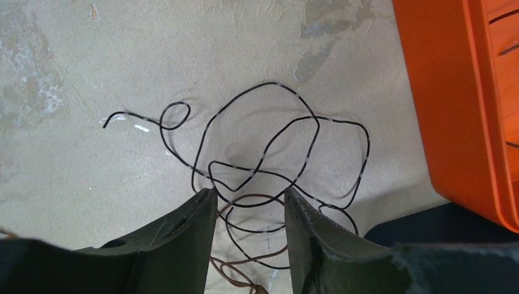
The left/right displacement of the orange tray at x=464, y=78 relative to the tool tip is 11.0 centimetres right.
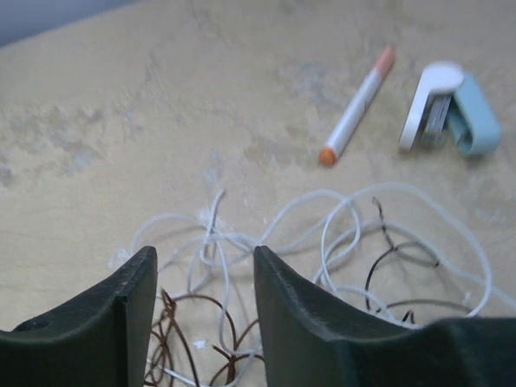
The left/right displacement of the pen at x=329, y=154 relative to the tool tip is 8.7 centimetres right.
